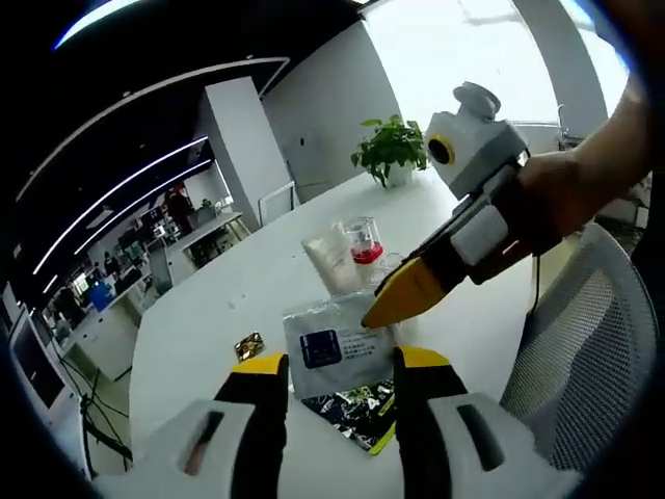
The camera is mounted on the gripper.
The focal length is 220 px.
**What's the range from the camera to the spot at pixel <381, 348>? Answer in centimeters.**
11.8 centimeters.

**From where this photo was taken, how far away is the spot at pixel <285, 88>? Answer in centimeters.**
279.4 centimeters.

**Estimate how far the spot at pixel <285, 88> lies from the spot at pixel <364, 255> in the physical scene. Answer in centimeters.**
372.1 centimeters.

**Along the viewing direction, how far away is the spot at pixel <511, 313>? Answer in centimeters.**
23.5 centimeters.

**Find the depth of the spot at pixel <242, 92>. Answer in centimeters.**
225.0 centimeters.

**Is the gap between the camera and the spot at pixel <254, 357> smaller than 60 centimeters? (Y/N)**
Y.

